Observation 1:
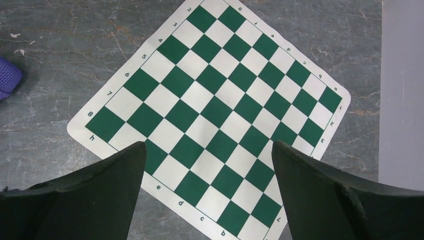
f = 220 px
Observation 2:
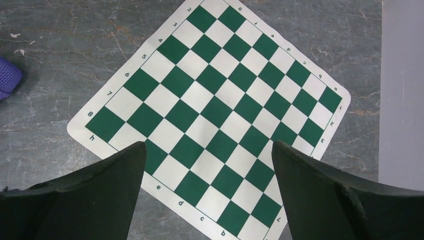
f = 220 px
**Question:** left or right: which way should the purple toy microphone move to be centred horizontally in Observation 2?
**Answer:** Right

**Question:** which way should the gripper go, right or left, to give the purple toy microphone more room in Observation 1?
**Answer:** Right

